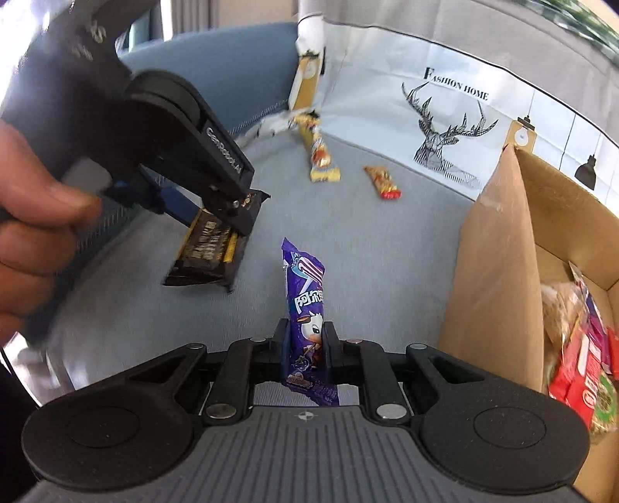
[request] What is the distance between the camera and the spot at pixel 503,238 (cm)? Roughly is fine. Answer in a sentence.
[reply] From the lens, the spot at pixel 503,238 is about 17 cm away.
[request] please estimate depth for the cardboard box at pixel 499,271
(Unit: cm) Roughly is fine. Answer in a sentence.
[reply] The z-distance from the camera to the cardboard box at pixel 499,271 is 16 cm.
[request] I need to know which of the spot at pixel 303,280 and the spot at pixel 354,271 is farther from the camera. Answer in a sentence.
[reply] Of the spot at pixel 303,280 and the spot at pixel 354,271, the one with the larger depth is the spot at pixel 354,271.
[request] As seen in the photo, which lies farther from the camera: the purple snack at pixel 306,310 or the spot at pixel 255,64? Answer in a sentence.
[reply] Comparing the spot at pixel 255,64 and the purple snack at pixel 306,310, the more distant object is the spot at pixel 255,64.
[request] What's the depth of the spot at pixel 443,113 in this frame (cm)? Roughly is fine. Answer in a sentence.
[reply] The z-distance from the camera to the spot at pixel 443,113 is 43 cm.
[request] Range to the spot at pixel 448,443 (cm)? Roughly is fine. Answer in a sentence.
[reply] The camera is separated from the spot at pixel 448,443 by 4 cm.
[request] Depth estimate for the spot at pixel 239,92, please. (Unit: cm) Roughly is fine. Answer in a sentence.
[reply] The depth of the spot at pixel 239,92 is 34 cm.
